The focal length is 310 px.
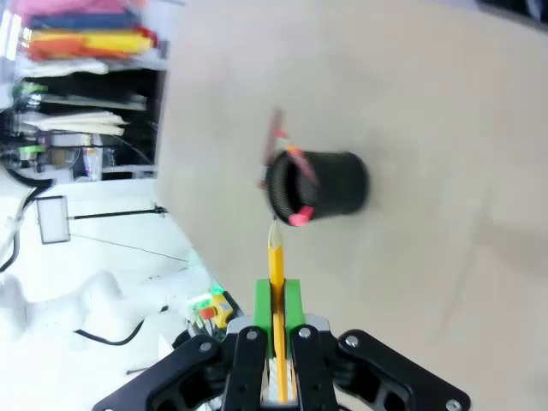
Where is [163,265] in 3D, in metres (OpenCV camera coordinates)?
(-0.540, 0.256, 1.428)

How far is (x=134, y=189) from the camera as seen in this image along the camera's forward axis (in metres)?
1.884

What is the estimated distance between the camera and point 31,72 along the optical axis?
1.199m

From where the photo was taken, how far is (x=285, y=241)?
49.6cm

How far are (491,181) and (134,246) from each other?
1.415 metres

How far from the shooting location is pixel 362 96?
0.354m

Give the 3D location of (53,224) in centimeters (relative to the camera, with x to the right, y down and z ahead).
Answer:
(-83.5, 4.7, 96.6)

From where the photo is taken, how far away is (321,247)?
1.441ft

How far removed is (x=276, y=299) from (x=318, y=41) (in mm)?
380

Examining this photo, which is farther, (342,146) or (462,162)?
(342,146)

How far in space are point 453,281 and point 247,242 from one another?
379 millimetres

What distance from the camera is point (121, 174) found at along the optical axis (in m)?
2.996

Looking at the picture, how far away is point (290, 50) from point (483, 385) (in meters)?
0.524

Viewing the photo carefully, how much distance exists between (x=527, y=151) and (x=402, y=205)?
0.155 meters

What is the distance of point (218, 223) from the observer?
0.655 m

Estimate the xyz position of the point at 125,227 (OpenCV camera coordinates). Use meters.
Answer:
(-0.690, 0.070, 1.325)

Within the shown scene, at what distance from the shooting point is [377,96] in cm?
33.8

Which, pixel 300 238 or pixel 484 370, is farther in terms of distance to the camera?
pixel 300 238

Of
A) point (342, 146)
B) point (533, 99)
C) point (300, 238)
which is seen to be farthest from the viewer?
point (300, 238)

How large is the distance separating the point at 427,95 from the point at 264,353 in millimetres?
307

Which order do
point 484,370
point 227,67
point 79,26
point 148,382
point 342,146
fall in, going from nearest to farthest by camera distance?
1. point 148,382
2. point 484,370
3. point 342,146
4. point 227,67
5. point 79,26

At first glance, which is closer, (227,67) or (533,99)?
(533,99)

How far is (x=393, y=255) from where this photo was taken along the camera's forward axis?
1.148 ft
